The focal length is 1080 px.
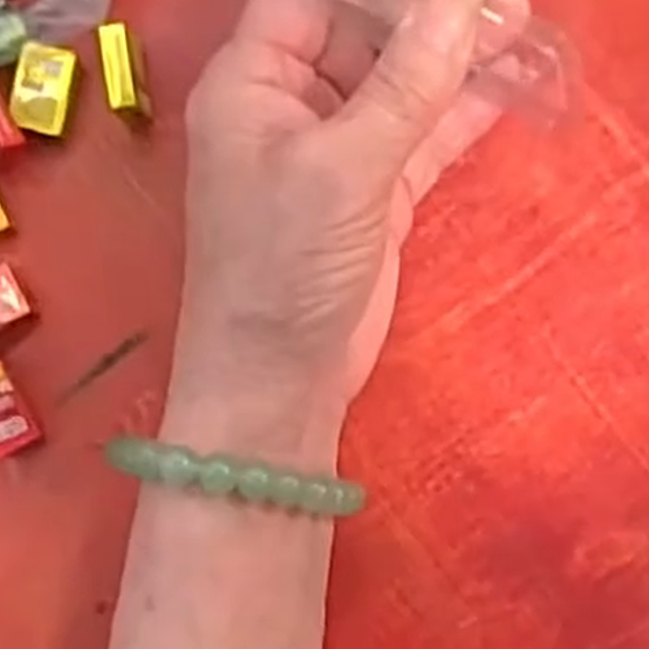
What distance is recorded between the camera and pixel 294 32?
296 mm

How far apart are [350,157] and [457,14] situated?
0.04 meters

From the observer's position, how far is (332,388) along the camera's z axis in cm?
28.8

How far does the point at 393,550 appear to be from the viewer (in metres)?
0.33

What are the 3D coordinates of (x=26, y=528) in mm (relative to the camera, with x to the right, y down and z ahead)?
(-92, 64, 337)

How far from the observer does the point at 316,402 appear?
0.934 ft

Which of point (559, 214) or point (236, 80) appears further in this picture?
point (559, 214)

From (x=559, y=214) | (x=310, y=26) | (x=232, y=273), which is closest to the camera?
(x=232, y=273)

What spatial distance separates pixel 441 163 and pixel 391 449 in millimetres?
88

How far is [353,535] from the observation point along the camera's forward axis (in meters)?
0.33

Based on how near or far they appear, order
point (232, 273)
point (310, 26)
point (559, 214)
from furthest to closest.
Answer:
1. point (559, 214)
2. point (310, 26)
3. point (232, 273)

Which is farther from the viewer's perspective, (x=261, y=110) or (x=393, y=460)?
(x=393, y=460)

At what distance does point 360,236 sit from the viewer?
0.866 feet

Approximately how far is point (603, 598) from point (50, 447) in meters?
0.18

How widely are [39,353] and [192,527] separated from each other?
0.10m

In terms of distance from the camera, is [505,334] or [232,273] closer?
[232,273]

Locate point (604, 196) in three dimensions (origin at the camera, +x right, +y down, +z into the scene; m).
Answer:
(0.086, -0.039, 0.331)

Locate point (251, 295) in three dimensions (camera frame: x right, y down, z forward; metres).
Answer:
(-0.017, -0.007, 0.263)

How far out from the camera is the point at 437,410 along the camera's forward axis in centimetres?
32.9

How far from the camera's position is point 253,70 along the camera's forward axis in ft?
0.93

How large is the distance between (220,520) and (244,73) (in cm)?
11.4

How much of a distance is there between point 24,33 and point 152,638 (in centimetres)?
18.9

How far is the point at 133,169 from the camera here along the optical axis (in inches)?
13.76
